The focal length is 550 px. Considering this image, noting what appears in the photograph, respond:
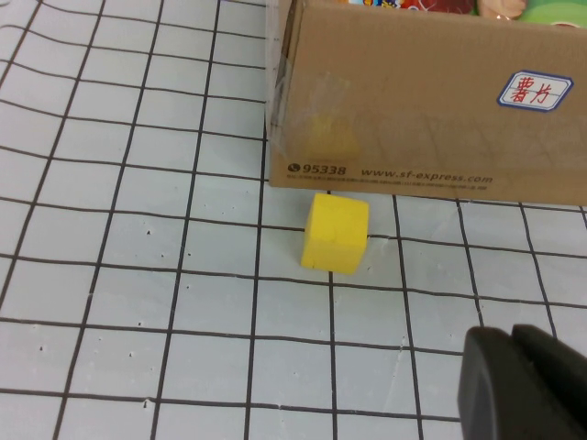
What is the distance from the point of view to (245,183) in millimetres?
401

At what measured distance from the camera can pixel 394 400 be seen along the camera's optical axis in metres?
0.32

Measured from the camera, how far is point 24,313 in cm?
32.3

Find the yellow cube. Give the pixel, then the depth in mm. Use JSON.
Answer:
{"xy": [336, 231], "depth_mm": 341}

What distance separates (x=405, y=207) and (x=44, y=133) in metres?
0.27

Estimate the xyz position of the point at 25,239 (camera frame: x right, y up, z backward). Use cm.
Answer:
(-16.6, -0.8, -35.1)

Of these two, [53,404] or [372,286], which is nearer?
[53,404]

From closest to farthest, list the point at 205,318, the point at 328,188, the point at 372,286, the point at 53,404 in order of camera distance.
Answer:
the point at 53,404
the point at 205,318
the point at 372,286
the point at 328,188

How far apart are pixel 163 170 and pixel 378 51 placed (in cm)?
18.2

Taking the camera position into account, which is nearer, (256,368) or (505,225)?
(256,368)

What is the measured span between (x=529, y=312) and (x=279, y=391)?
17.7cm

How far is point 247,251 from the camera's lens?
368 millimetres

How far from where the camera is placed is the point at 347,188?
401mm

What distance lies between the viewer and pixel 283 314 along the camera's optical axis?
345mm

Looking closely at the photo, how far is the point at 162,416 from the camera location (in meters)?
0.30

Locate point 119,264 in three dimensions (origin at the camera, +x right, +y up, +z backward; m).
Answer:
(-0.107, -0.024, -0.350)

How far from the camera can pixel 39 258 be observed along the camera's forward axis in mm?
345
